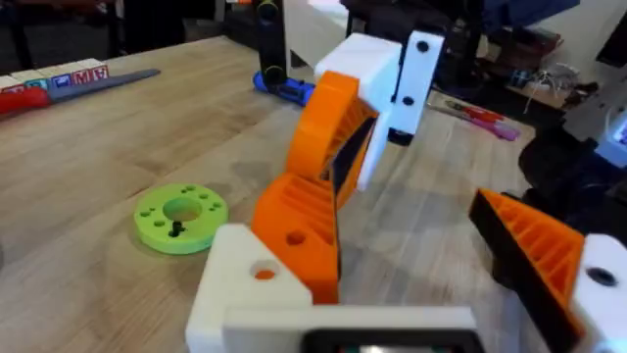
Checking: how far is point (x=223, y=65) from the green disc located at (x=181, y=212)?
Close to 46.0 centimeters.
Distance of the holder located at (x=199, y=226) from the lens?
Roughly 34.6 centimeters.
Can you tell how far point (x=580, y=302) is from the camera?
10.3 centimeters, roughly.
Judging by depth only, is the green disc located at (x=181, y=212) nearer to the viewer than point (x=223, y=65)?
yes
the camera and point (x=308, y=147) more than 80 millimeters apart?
yes
